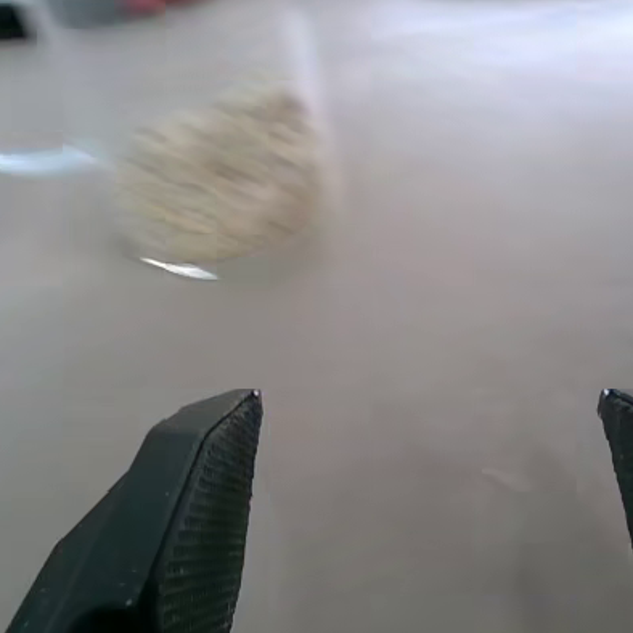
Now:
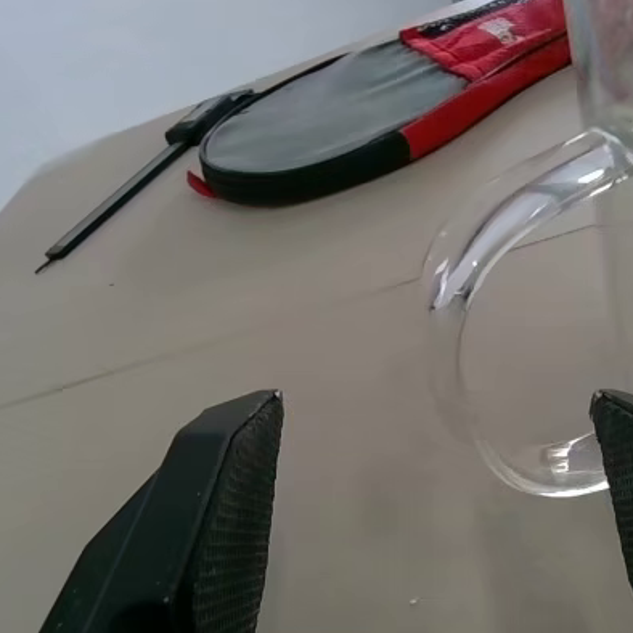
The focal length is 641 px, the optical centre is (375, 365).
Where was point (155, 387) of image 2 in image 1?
out of view
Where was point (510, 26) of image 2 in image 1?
out of view
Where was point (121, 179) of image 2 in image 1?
out of view
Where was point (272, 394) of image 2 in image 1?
on the gripper
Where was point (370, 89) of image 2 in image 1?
out of view
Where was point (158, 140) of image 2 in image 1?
out of view
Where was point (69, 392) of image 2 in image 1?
out of view
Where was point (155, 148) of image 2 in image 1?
out of view
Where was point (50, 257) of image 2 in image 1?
out of view
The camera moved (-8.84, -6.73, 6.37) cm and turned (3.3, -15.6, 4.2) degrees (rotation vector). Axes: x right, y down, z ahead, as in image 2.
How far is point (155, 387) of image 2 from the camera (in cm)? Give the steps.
In image 1: out of view, so can't triangulate
Estimated depth ≈ 22.9 cm
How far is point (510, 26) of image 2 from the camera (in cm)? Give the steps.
In image 1: out of view, so can't triangulate
Estimated depth ≈ 36.1 cm
